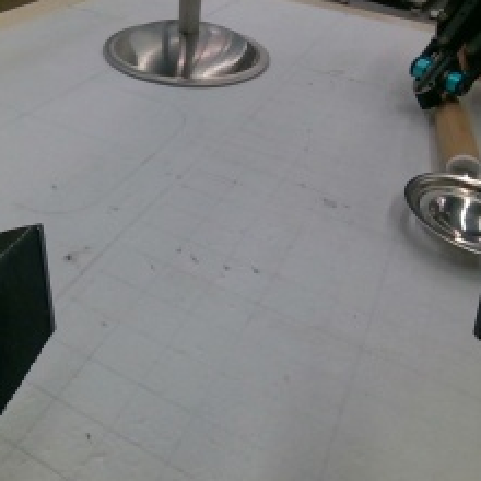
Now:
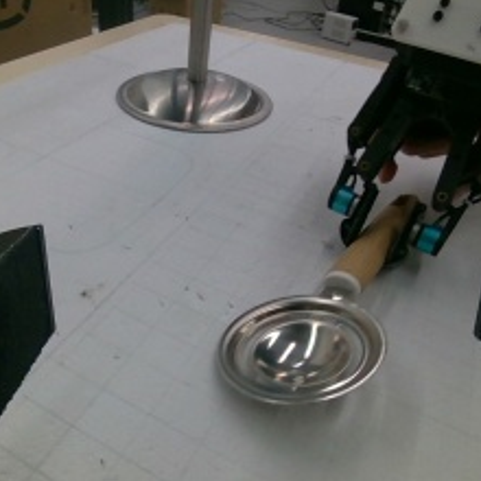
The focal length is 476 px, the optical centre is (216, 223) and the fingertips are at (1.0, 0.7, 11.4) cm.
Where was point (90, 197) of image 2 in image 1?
[75, 156]
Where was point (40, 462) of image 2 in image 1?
[21, 437]
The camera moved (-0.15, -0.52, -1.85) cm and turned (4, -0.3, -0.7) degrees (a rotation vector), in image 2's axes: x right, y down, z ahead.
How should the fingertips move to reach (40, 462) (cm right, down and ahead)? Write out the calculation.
In image 1: (21, 437)
Lens distortion: small
With the camera's turn undone = (21, 437) rotated by (-4, 0.3, 0.7) degrees = (14, 475)
Disparity in x = 14 − 40 = -26 px
Pixels from centre = 14 − 216 = -202 px
Depth = (focal length × move right − pixels from centre × move ahead) ÷ disparity = (476 × (-0.15) − (-202) × (-1.85)) ÷ (-26) = (-71.4 − 373.7) ÷ (-26) = -445.1 ÷ (-26) = 17.1 cm
Right of the camera = (x − centre x) × depth ÷ focal length = (40 − 216) × 17.1 ÷ 476 = -6.3 cm
Down from the camera = (y − centre y) × depth ÷ focal length = (462 − 223) × 17.1 ÷ 476 = 8.6 cm
From the fingertips = (right, down, depth) − fingertips = (-6.3, 8.6, 17.1) − (1.0, 0.7, 11.4) = (-7.3, 7.9, 5.7) cm
Between the fingers? no
